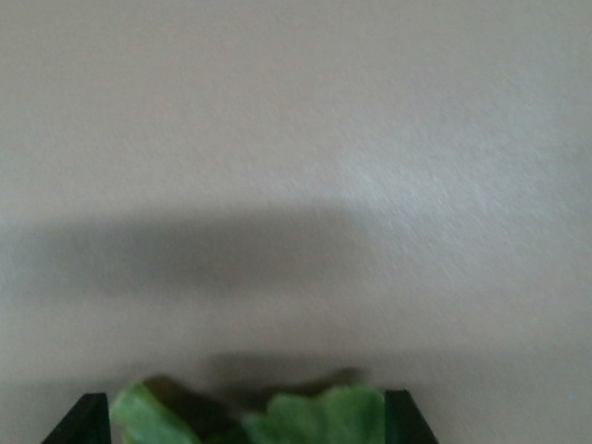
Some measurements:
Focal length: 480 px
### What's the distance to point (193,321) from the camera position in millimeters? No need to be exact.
173 millimetres

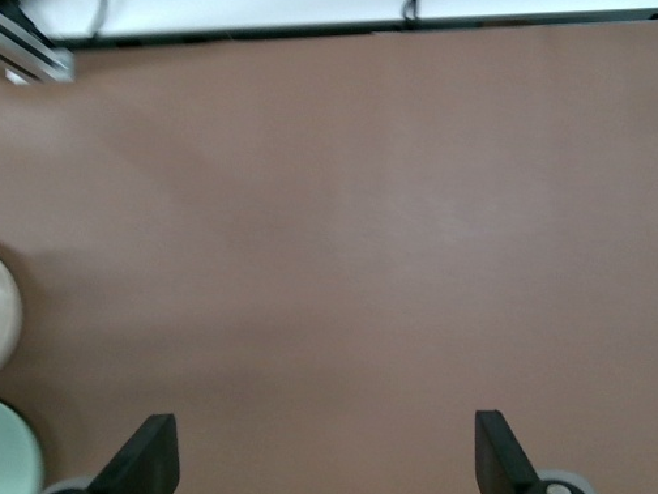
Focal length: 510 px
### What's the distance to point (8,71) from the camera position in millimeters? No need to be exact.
691 millimetres

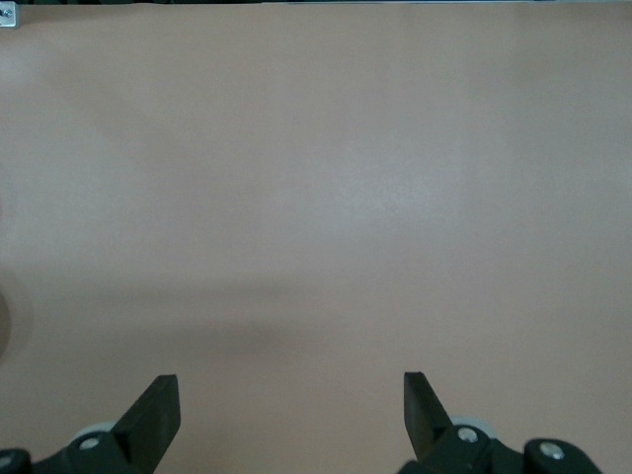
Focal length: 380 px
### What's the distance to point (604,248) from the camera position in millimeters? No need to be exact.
635 millimetres

